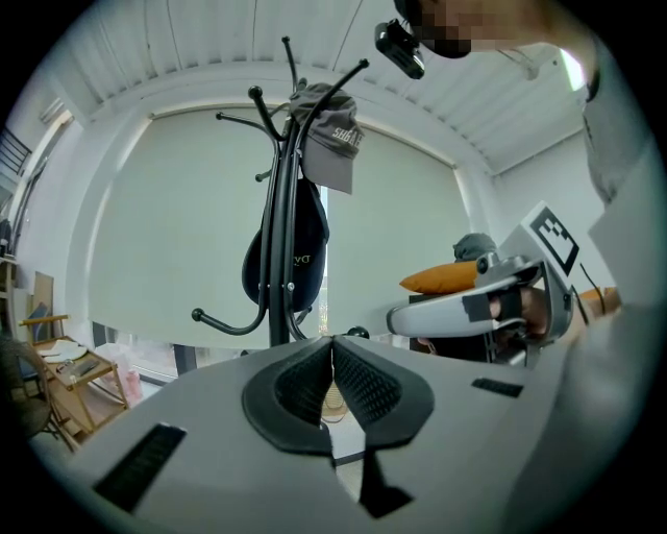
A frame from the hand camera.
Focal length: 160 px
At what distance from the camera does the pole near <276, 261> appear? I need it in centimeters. The pole near <276, 261> sits about 22.1 cm away.
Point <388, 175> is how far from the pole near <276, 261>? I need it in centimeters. It comes to 132.3 cm.
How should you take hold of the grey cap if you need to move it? Pinch it gently by the brim and lift it clear of the hook before pulling it away, so the stand doesn't tip.
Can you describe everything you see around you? I'm in a bright room with a white ceiling and large pale blinds, and my black gripper fingers are at the bottom of the view. Ahead is a black metal stand with curved arms and caps hanging from it. To the right are an orange cushion and another gripper-like device with a black-and-white marker, and to the left is some wooden furniture.
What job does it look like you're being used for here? It looks like caps are being hung on or taken off a rack using hand-held grippers.
